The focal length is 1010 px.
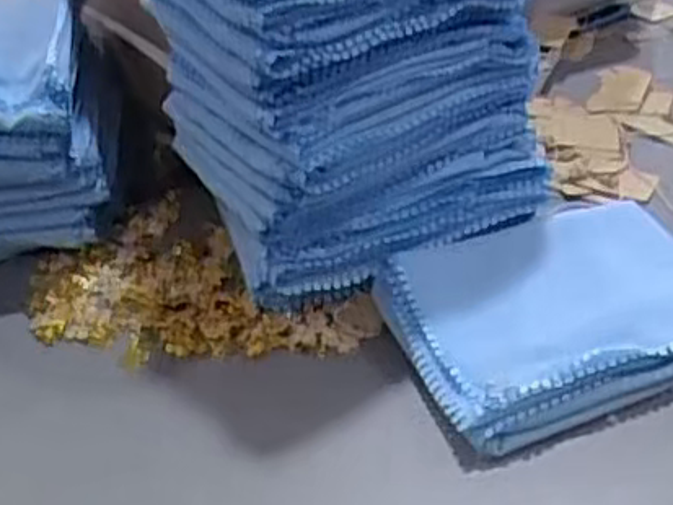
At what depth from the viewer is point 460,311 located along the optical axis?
60.2cm

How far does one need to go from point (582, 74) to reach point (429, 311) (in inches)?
15.20

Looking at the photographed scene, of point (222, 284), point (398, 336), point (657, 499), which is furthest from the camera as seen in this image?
point (222, 284)

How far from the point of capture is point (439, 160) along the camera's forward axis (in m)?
0.653

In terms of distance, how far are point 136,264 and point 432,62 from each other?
263 millimetres

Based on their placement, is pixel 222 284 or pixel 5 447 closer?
pixel 5 447

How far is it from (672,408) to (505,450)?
9.9cm

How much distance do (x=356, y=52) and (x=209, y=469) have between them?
9.94 inches

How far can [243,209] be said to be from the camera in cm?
63.1

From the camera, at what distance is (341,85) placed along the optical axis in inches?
23.20

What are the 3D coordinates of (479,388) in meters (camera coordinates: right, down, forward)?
(0.078, 0.074, 0.551)

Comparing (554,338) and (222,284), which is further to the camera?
(222,284)

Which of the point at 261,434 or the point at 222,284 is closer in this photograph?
the point at 261,434

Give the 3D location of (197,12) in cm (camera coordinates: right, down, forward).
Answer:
(-8.4, -14.5, 60.3)

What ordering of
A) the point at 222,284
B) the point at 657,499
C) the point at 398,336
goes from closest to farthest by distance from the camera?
the point at 657,499 < the point at 398,336 < the point at 222,284

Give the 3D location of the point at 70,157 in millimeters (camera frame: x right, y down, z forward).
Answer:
(-187, -67, 708)

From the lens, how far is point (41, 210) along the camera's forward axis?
0.720m

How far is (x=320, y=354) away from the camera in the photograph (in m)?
0.632

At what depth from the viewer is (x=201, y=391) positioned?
1.991ft

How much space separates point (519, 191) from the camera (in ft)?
2.223

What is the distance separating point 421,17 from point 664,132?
0.974 ft

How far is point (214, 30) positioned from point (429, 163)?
163 mm

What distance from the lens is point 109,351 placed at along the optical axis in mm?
652
